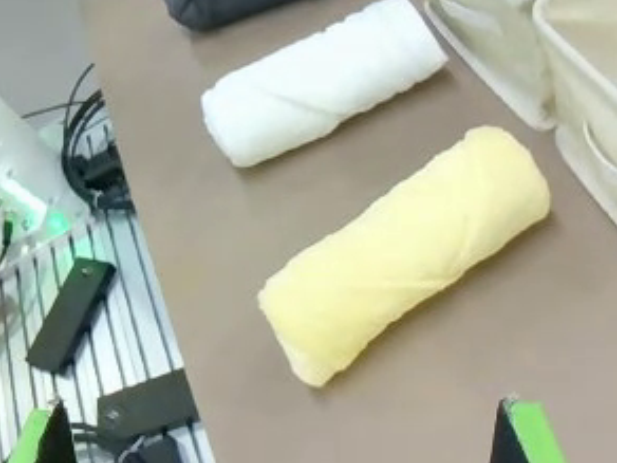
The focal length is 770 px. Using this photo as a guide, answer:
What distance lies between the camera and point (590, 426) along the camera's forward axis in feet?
1.543

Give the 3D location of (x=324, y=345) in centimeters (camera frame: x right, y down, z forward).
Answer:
(1.1, 7.8, 52.2)

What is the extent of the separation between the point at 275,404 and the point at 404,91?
12.20 inches

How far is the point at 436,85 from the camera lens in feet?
2.252

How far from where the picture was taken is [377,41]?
650 mm

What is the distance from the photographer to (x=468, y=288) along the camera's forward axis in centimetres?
56.3

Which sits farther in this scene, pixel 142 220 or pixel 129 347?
pixel 129 347

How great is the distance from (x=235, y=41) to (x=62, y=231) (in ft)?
1.166

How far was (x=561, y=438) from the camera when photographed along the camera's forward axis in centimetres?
47.4

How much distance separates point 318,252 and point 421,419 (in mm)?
139

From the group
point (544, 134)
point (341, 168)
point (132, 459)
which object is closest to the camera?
point (544, 134)

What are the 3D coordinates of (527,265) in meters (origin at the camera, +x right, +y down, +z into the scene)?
(0.162, 0.025, 0.554)

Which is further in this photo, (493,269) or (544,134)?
(544,134)

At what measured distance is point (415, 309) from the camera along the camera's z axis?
1.867 feet

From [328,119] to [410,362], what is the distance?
0.772 feet

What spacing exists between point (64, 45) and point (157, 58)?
2.053 meters

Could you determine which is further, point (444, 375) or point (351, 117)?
point (351, 117)

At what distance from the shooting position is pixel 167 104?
820 millimetres

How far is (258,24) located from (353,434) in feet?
1.619

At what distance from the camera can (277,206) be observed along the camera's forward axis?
677mm

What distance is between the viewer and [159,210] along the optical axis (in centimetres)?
73.3

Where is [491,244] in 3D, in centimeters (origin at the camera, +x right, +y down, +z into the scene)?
(12.9, 0.9, 53.2)

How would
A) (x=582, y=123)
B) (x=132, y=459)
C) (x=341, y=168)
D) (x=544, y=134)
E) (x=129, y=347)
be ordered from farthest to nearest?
1. (x=129, y=347)
2. (x=132, y=459)
3. (x=341, y=168)
4. (x=544, y=134)
5. (x=582, y=123)
